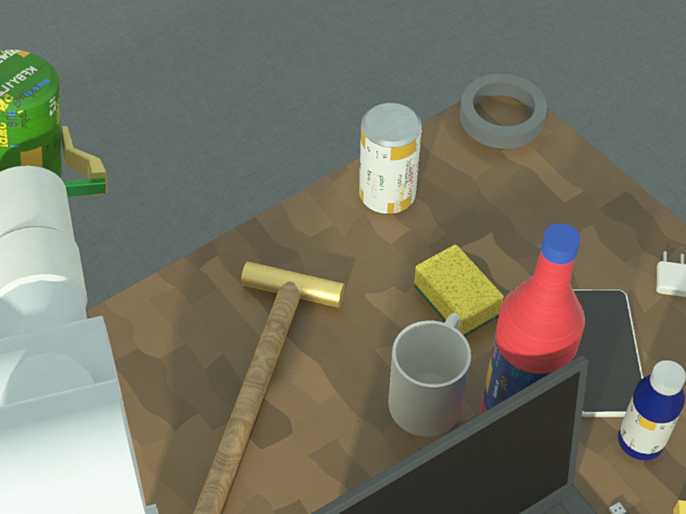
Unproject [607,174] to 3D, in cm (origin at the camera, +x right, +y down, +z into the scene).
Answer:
(31.5, -9.8, 142.5)

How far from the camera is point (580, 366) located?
1029 mm

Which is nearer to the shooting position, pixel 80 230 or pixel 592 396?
pixel 592 396

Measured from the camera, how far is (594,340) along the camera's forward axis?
4.175 feet

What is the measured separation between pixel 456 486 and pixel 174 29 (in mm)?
1724

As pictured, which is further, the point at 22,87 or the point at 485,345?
the point at 485,345

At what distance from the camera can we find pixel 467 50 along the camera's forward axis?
252.0 centimetres

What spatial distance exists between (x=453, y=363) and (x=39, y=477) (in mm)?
664

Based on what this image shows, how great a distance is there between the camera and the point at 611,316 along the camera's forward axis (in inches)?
50.84

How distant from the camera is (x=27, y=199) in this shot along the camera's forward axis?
2.890 feet

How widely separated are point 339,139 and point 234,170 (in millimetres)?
219

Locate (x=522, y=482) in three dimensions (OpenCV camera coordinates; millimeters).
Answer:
(165, 208, 1102)

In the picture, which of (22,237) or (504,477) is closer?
(22,237)

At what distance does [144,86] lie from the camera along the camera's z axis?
2.446 m

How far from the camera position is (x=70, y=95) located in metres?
2.429

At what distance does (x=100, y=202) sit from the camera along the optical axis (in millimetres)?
2260

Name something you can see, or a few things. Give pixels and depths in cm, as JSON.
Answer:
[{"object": "bottle", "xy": [652, 411], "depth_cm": 112.7}, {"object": "hammer", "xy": [261, 369], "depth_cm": 122.7}]

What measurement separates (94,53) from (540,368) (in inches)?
65.91
